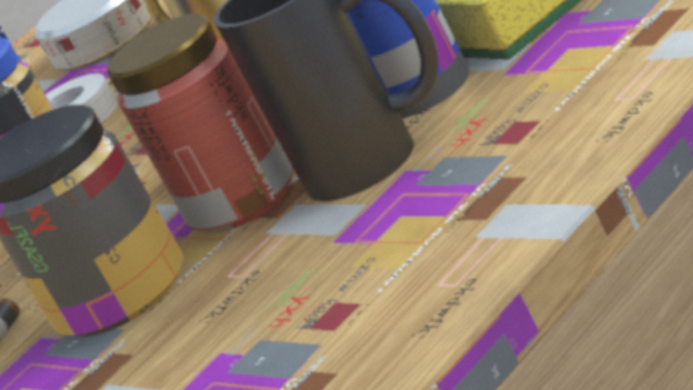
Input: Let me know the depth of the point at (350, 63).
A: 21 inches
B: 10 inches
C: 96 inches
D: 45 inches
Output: D
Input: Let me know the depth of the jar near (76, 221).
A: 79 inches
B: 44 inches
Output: B
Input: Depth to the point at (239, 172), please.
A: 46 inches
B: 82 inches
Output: A
